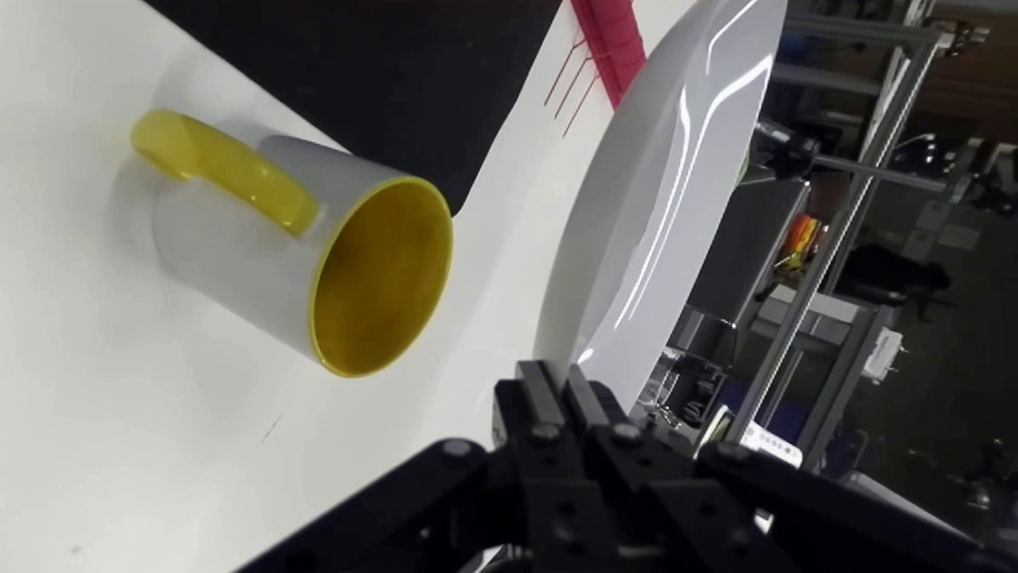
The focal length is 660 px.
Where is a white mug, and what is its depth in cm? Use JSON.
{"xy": [301, 230], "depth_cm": 22.0}
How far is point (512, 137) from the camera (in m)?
0.474
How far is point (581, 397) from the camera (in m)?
0.147
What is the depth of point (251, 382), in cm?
35.4
